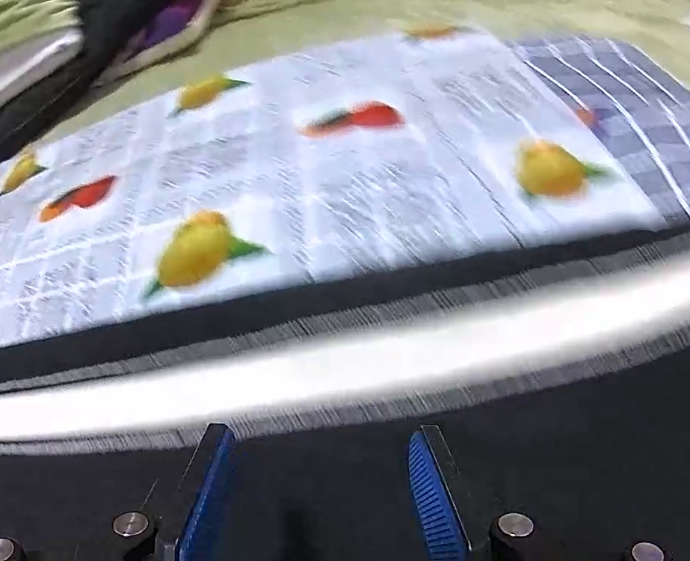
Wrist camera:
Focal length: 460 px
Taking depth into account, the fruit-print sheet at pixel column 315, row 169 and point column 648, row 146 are two hundred fifty millimetres apart.
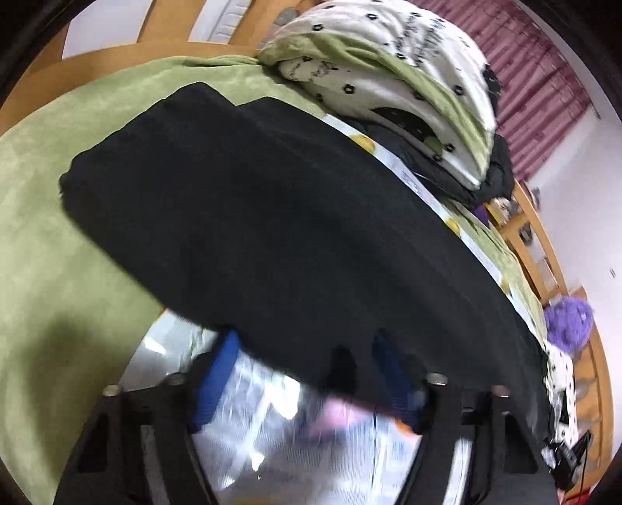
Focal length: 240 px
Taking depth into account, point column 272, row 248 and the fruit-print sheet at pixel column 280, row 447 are one hundred ten millimetres apart.
